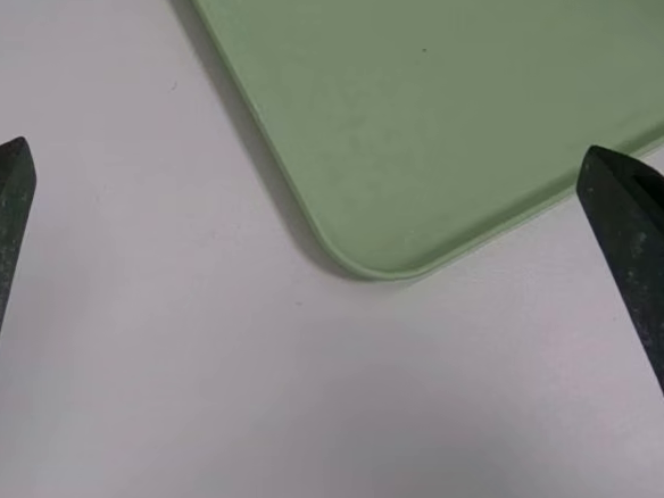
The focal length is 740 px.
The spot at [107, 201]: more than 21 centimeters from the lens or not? Yes
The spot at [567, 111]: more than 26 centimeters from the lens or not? Yes
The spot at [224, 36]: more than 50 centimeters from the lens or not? No
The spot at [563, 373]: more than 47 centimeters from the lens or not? No
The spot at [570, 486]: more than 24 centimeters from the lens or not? Yes
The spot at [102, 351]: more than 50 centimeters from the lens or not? No
